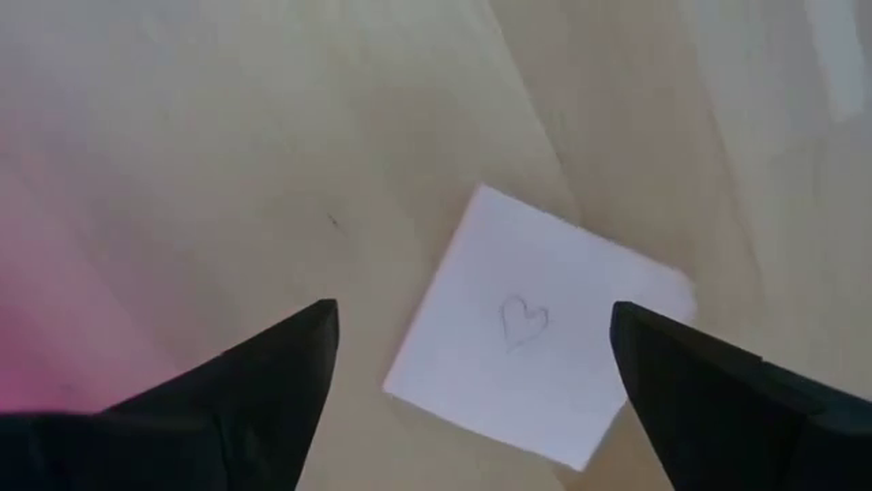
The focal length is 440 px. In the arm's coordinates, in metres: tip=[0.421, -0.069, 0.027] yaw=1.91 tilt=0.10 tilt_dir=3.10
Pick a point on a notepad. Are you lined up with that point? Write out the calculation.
Notepad: pixel (504, 363)
Going straight down, the gripper lands at: (468, 282)
Error right in the image ≈ 0.012 m
Error up in the image ≈ -0.028 m
Image right, in the arm's axes = (cos(yaw), sin(yaw)) = (cos(1.91), sin(1.91)) = (-0.333, 0.943)
Image up, in the arm's axes = (-sin(yaw), cos(yaw)) = (-0.943, -0.333)
Move = error right · image right + error up · image up = 0.012 · (-0.333, 0.943) + (-0.028) · (-0.943, -0.333) = (0.022, 0.021) m
Target = tip + move = (0.421, -0.069) + (0.022, 0.021) = (0.443, -0.048) m
Distance to move = √(0.022² + 0.021²) = 0.030 m
Lined up (within 0.02 m)? 0.030 ≥ 0.02, so no
